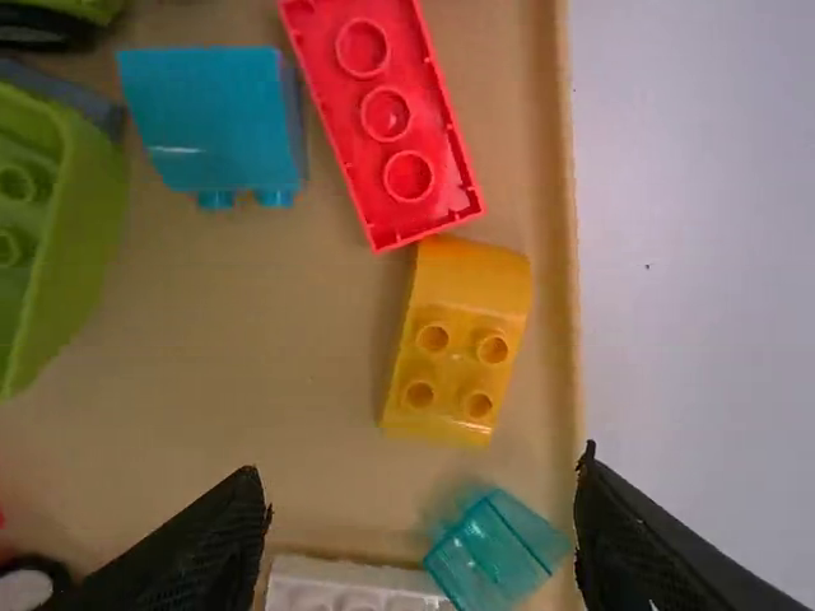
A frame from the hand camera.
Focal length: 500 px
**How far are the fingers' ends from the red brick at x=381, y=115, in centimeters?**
9 cm

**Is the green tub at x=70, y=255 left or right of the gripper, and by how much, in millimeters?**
Left: 77 mm

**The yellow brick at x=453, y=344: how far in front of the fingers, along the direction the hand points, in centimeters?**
4 cm

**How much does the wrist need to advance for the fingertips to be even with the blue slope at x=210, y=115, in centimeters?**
4 cm

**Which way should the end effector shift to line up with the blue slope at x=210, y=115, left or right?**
Left

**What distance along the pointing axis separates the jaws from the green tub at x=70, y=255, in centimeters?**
3 cm

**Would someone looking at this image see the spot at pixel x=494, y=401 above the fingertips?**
Yes

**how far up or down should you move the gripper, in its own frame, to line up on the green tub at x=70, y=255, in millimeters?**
Up: 36 mm

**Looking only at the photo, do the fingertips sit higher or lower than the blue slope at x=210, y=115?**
Lower

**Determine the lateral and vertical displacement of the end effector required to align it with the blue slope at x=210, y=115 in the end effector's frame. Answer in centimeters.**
Left: 4 cm, up: 6 cm

